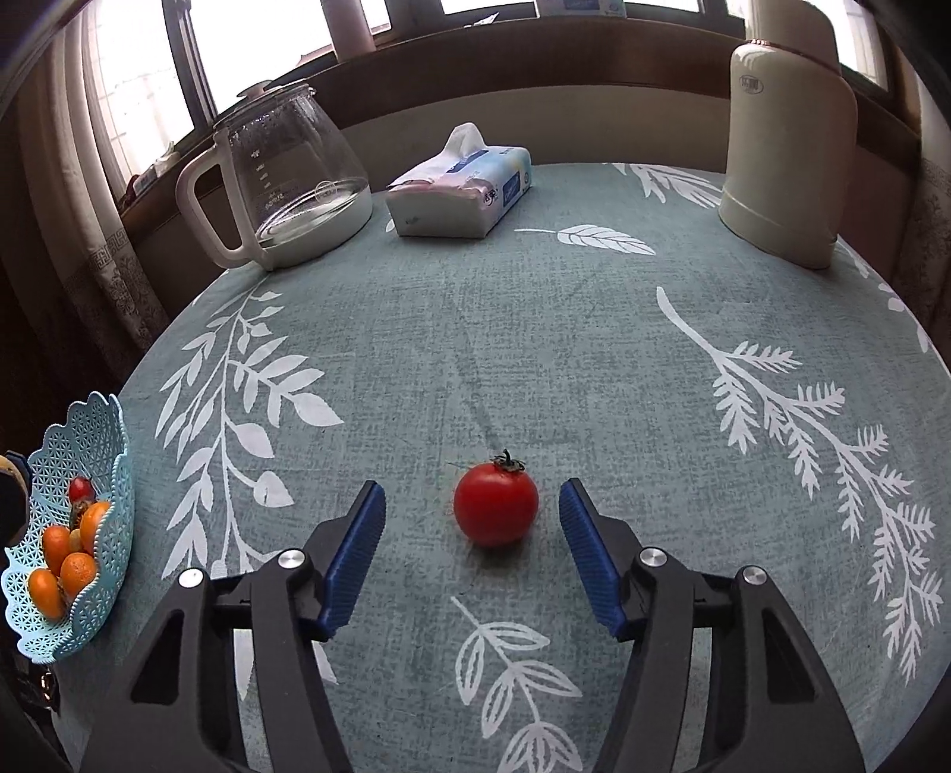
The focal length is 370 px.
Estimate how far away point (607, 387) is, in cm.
15.8
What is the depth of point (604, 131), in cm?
40.8
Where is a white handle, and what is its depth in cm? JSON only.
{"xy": [229, 258], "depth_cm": 29.8}
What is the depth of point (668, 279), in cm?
19.7
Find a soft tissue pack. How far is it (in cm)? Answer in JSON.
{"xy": [460, 191], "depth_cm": 25.1}
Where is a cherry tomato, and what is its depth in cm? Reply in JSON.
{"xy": [497, 497], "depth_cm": 11.4}
